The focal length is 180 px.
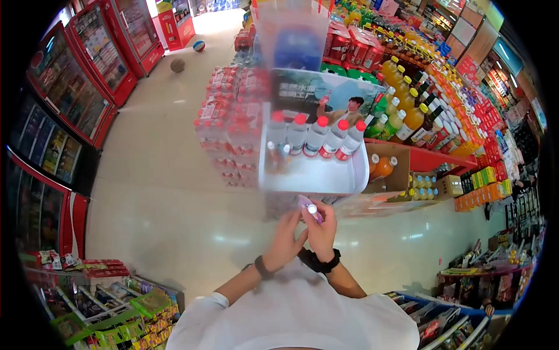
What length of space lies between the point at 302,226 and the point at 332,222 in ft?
0.237

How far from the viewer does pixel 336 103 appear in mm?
471

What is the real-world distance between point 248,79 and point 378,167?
0.799m

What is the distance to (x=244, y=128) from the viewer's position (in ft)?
2.388

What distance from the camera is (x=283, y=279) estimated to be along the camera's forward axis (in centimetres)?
40.0

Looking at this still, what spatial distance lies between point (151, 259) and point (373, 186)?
200.7 centimetres

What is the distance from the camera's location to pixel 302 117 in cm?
48.8

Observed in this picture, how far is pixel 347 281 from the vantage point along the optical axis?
1.170ft

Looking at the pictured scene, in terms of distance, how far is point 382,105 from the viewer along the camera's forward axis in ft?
1.674

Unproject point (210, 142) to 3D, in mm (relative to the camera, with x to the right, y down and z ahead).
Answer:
(-355, -167, 862)

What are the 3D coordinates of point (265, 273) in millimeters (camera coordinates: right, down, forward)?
(-35, 243, 394)

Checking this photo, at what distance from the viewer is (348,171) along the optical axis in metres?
0.677

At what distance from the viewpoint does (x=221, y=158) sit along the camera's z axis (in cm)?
107.6

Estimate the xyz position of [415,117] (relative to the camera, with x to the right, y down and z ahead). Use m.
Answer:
(0.560, -0.240, 0.554)

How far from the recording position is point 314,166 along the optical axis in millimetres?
690
